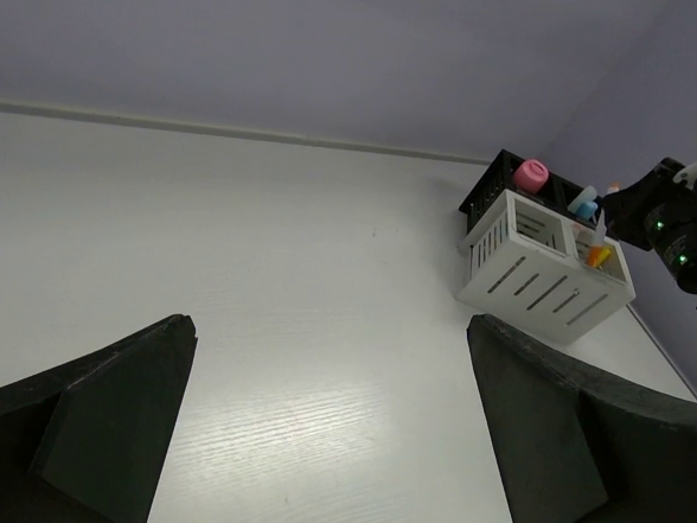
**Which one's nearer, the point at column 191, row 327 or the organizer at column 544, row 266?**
the point at column 191, row 327

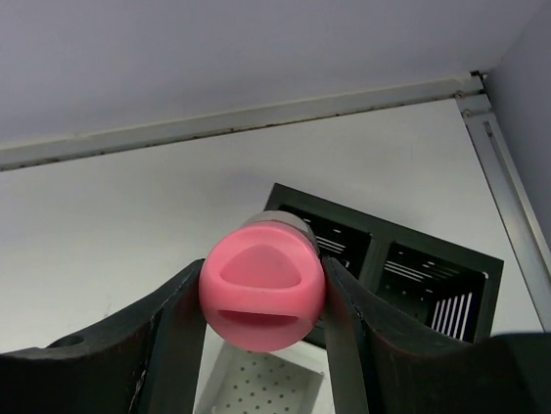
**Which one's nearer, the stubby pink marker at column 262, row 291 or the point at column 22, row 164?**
the stubby pink marker at column 262, row 291

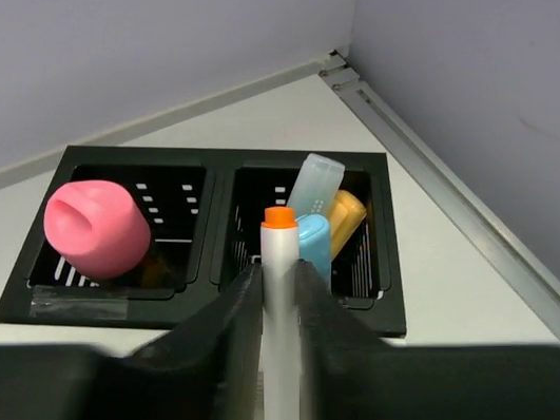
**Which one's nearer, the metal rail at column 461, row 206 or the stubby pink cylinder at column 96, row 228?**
the stubby pink cylinder

